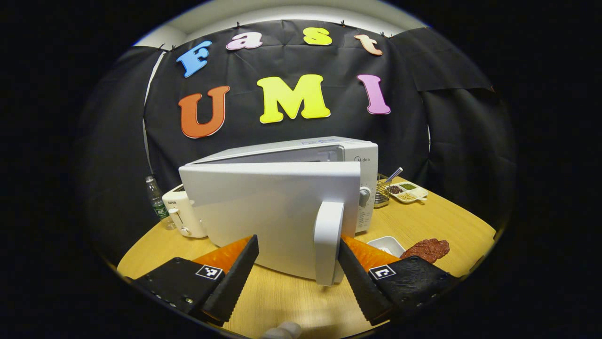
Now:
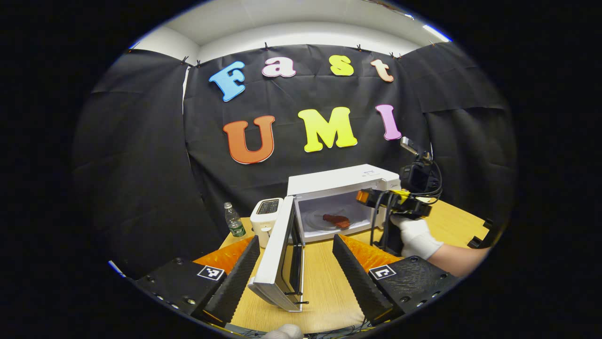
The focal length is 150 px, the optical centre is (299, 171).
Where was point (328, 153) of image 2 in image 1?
[291, 125]
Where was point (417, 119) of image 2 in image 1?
[411, 97]
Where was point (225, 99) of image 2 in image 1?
[186, 75]
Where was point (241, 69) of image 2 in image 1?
[207, 47]
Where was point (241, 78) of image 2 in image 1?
[205, 54]
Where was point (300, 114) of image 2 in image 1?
[259, 82]
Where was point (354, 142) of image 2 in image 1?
[326, 113]
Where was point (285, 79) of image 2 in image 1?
[249, 50]
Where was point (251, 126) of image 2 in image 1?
[204, 98]
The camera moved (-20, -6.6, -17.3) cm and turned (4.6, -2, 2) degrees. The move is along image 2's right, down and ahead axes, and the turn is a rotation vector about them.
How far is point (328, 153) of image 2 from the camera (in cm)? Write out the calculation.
In image 1: (291, 125)
Lens distortion: too large to triangulate
Depth by eye: about 87.4 cm
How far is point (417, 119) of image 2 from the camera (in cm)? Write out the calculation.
In image 1: (411, 97)
Lens distortion: too large to triangulate
Depth by eye: about 84.5 cm
